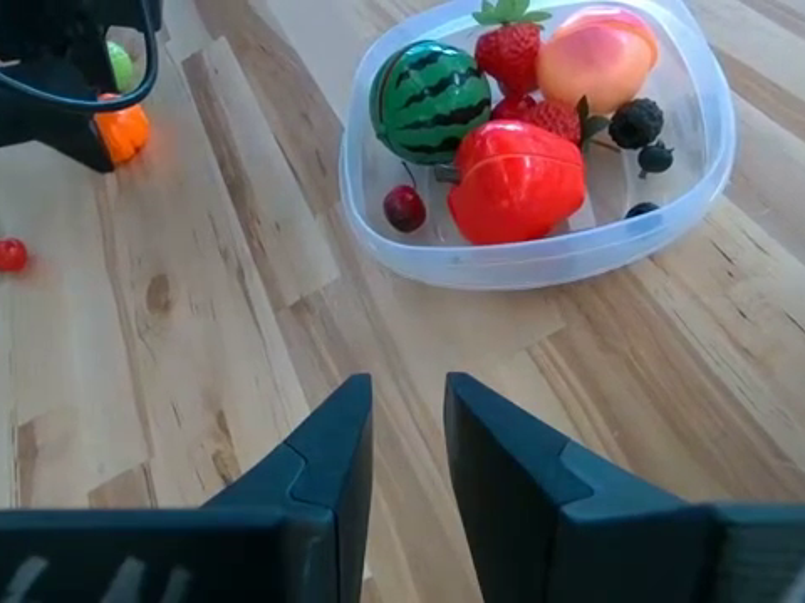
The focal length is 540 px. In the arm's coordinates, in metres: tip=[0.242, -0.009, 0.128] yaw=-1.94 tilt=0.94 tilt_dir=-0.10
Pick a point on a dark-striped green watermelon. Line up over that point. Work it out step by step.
Dark-striped green watermelon: at (428, 86)
Where the gripper would land: (504, 512)
Error right in the image: about -0.005 m
Error up in the image: about 0.198 m
Image right, in the arm's axes = (cos(yaw), sin(yaw)) = (cos(-1.94), sin(-1.94)) = (-0.361, -0.933)
Image up, in the arm's axes = (-sin(yaw), cos(yaw)) = (0.933, -0.361)
Move = error right * image right + error up * image up = -0.005 * (-0.361, -0.933) + 0.198 * (0.933, -0.361) = (0.187, -0.067) m
Target = tip + move = (0.242, -0.009) + (0.187, -0.067) = (0.429, -0.076) m
Length of the move = sqrt(0.187^2 + (-0.067)^2) = 0.199 m
Already lined up (within 0.02 m)? 0.199 >= 0.02, so no
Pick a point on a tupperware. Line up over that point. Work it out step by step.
Tupperware: at (596, 243)
Where the gripper would land: (504, 512)
Error right in the image: about 0.057 m
Error up in the image: about 0.103 m
Image right, in the arm's axes = (cos(yaw), sin(yaw)) = (cos(-1.94), sin(-1.94)) = (-0.361, -0.933)
Image up, in the arm's axes = (-sin(yaw), cos(yaw)) = (0.933, -0.361)
Move = error right * image right + error up * image up = 0.057 * (-0.361, -0.933) + 0.103 * (0.933, -0.361) = (0.076, -0.090) m
Target = tip + move = (0.242, -0.009) + (0.076, -0.090) = (0.318, -0.099) m
Length of the move = sqrt(0.076^2 + (-0.090)^2) = 0.118 m
Already lined up (within 0.02 m)? 0.118 >= 0.02, so no
